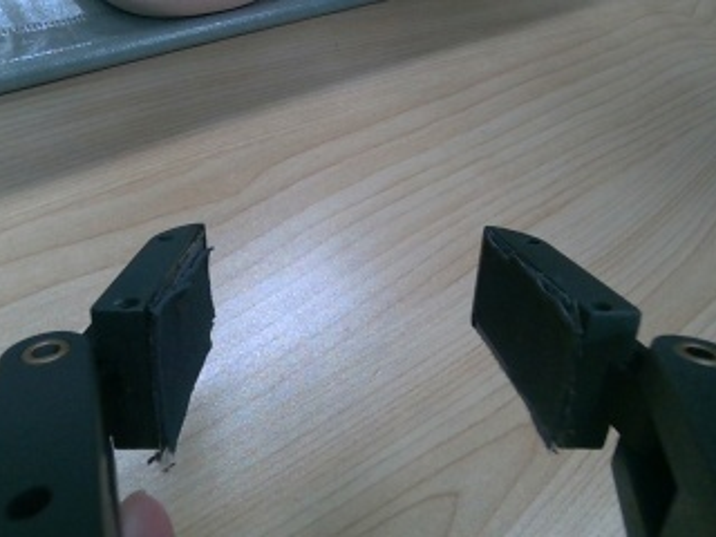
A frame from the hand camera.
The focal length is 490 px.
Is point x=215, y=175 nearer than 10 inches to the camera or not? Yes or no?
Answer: Yes.
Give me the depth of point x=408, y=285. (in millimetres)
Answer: 177 millimetres.
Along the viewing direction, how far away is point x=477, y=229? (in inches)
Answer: 7.9 inches.
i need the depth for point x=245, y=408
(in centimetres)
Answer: 13.9 centimetres.
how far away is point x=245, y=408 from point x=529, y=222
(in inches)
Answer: 5.5 inches.
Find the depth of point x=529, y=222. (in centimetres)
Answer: 21.0 centimetres.
